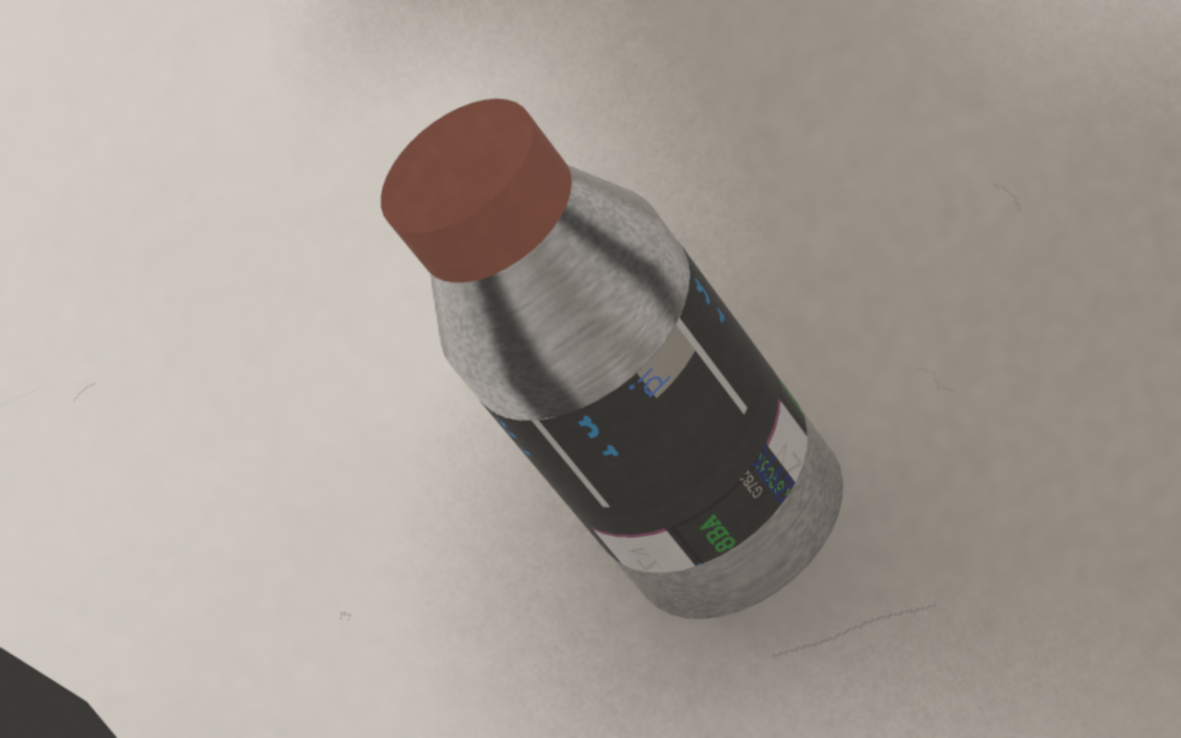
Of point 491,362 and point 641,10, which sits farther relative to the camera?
point 641,10

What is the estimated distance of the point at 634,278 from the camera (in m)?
0.51

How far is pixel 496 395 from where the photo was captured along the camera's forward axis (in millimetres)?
517

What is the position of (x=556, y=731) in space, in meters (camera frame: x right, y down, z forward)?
(-0.006, 0.067, 0.556)

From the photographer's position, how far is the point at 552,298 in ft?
1.65

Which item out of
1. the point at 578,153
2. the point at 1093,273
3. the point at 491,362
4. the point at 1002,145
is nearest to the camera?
the point at 491,362

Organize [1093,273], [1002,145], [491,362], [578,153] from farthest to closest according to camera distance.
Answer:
1. [578,153]
2. [1002,145]
3. [1093,273]
4. [491,362]

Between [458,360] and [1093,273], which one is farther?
[1093,273]

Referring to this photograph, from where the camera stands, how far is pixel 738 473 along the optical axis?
1.748 feet

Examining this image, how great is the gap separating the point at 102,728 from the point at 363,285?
0.779 feet

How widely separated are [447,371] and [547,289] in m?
0.14

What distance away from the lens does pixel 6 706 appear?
0.43 meters

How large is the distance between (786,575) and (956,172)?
0.326 feet

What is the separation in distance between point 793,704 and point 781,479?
0.133 ft

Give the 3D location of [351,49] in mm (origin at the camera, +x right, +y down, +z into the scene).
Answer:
(-59, -79, 747)

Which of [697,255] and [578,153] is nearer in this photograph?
[697,255]

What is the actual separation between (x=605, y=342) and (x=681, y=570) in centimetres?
5.7

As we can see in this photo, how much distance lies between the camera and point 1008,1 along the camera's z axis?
626mm

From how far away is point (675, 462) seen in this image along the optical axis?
1.723 feet

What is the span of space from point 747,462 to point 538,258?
0.195 ft

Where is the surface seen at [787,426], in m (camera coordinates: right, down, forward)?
(0.036, 0.010, 0.542)

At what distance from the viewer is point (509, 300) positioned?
0.50 meters

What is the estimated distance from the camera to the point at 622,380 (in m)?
0.51
